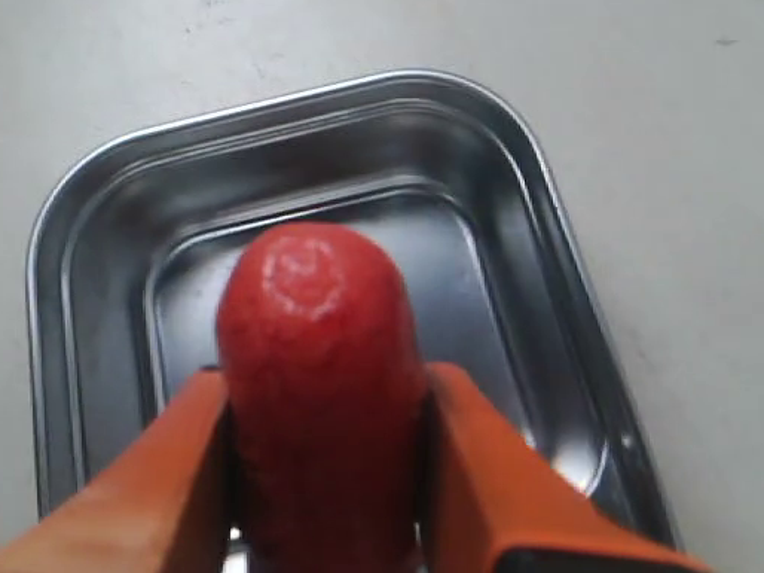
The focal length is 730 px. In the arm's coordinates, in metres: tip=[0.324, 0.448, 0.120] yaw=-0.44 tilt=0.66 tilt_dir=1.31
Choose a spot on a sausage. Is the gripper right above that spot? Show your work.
Sausage: at (314, 344)
Going straight down, the gripper lands at: (376, 430)
Offset right in the image ≈ 0.003 m
Offset up in the image ≈ 0.007 m
Image right, in the arm's axes = (cos(yaw), sin(yaw)) = (cos(-0.44), sin(-0.44)) = (0.905, -0.426)
Image up, in the arm's axes = (-sin(yaw), cos(yaw)) = (0.426, 0.905)
Move = offset right * image right + offset up * image up = 0.003 * (0.905, -0.426) + 0.007 * (0.426, 0.905) = (0.006, 0.005) m
New position = tip + move = (0.324, 0.448) + (0.006, 0.005) = (0.330, 0.453) m
Length of the move = sqrt(0.006^2 + 0.005^2) = 0.008 m
Lined up (within 0.02 m)? 0.008 < 0.02, so yes
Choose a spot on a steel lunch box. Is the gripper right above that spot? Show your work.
Steel lunch box: at (98, 271)
Going straight down, the gripper lands at: (376, 430)
Offset right in the image ≈ -0.084 m
Offset up in the image ≈ 0.047 m
Image right, in the arm's axes = (cos(yaw), sin(yaw)) = (cos(-0.44), sin(-0.44)) = (0.905, -0.426)
Image up, in the arm's axes = (-sin(yaw), cos(yaw)) = (0.426, 0.905)
Move = offset right * image right + offset up * image up = -0.084 * (0.905, -0.426) + 0.047 * (0.426, 0.905) = (-0.056, 0.078) m
New position = tip + move = (0.324, 0.448) + (-0.056, 0.078) = (0.268, 0.526) m
Length of the move = sqrt((-0.056)^2 + 0.078^2) = 0.096 m
Lined up (within 0.02 m)? 0.096 >= 0.02, so no
